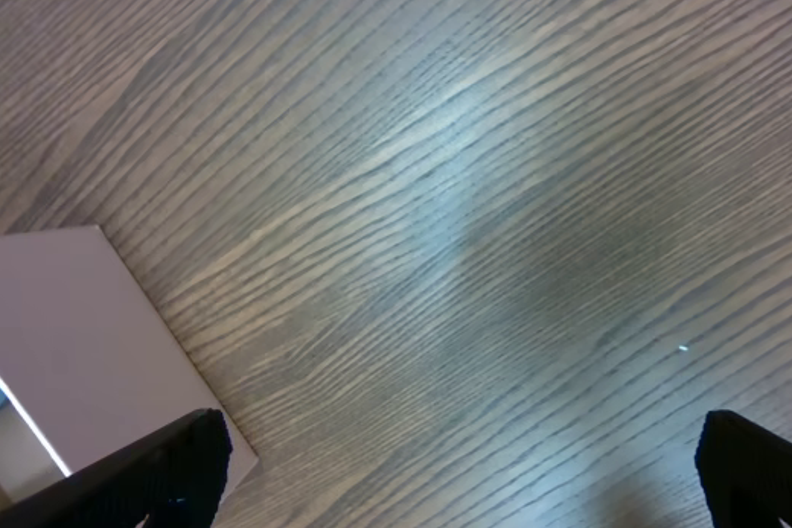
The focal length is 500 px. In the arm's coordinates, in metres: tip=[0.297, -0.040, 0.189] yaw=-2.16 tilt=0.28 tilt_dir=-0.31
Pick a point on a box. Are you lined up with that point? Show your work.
Box: pixel (64, 337)
Where the gripper would land: (483, 263)
Offset right in the image ≈ -0.213 m
Offset up in the image ≈ -0.033 m
Image right, in the arm's axes = (cos(yaw), sin(yaw)) = (cos(-2.16), sin(-2.16)) = (-0.556, -0.831)
Image up, in the arm's axes = (-sin(yaw), cos(yaw)) = (0.831, -0.556)
Move = offset right × image right + offset up × image up = -0.213 × (-0.556, -0.831) + (-0.033) × (0.831, -0.556) = (0.091, 0.195) m
New position = tip + move = (0.297, -0.040) + (0.091, 0.195) = (0.388, 0.155) m
Distance to move = √(0.091² + 0.195²) = 0.215 m
Lined up (within 0.02 m)? 0.215 ≥ 0.02, so no
